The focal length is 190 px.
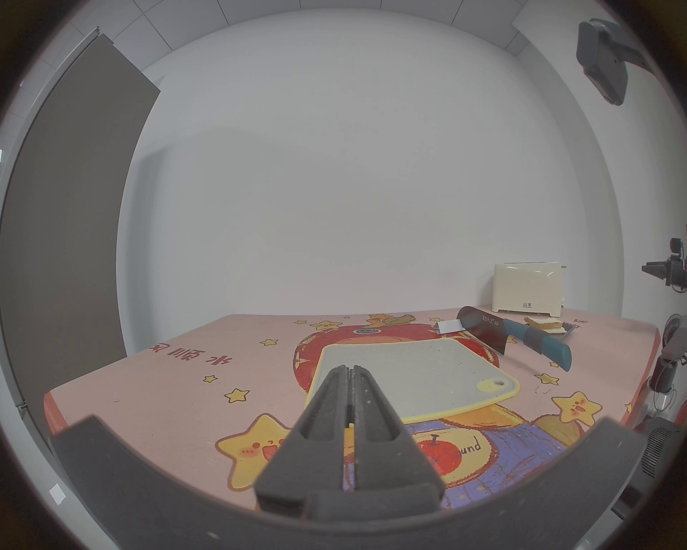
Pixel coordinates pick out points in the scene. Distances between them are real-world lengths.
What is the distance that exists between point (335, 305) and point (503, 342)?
0.47 meters

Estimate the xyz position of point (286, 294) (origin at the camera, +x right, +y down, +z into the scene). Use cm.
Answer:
(-19.6, 6.4, 60.0)

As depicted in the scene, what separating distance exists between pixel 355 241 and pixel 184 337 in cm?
54.7

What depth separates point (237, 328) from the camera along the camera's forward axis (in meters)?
0.44

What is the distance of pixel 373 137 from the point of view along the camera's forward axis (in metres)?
0.60

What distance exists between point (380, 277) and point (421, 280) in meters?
0.14

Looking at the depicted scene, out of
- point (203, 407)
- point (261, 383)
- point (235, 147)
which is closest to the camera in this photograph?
point (203, 407)

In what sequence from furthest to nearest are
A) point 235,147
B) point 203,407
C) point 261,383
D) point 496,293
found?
point 235,147, point 496,293, point 261,383, point 203,407

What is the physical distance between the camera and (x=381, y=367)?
0.835ft

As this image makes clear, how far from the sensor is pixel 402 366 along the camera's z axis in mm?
255

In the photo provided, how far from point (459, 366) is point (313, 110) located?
91.3 centimetres

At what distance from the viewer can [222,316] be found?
593 mm

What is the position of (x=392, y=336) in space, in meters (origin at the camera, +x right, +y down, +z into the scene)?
(0.102, 0.132, 0.392)

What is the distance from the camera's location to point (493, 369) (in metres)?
0.20

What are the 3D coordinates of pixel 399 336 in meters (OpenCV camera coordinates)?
(0.117, 0.132, 0.387)

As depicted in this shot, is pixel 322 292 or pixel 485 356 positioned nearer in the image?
pixel 485 356

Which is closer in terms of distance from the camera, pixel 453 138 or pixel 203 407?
pixel 203 407

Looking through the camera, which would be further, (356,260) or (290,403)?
(356,260)

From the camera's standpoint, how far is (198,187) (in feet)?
1.90

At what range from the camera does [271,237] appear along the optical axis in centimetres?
59.5

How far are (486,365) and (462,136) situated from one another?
0.88 meters

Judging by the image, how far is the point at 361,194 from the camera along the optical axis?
0.60 meters

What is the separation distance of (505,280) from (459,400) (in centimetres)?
51.2
